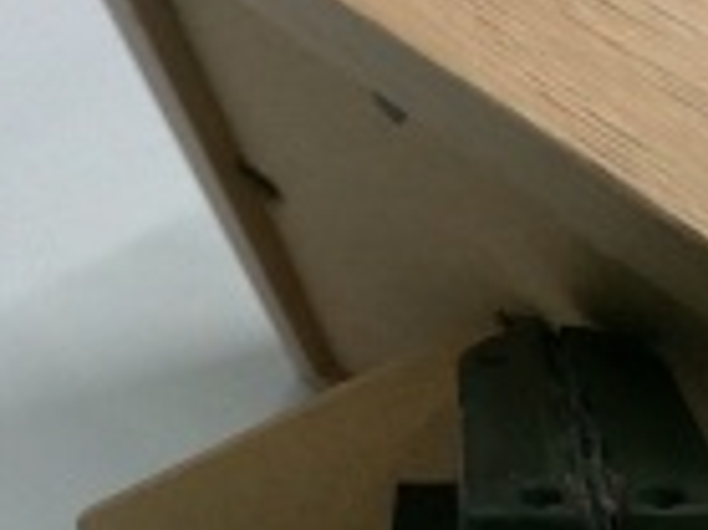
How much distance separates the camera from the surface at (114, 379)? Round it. 8 inches.
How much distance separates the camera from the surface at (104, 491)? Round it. 7 inches.
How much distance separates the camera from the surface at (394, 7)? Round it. 3 inches.
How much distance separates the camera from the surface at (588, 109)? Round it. 3 inches.
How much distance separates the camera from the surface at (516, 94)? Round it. 3 inches.
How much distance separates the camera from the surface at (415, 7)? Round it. 3 inches.
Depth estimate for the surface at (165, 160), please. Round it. 10 inches.
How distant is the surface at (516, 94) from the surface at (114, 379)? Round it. 6 inches.
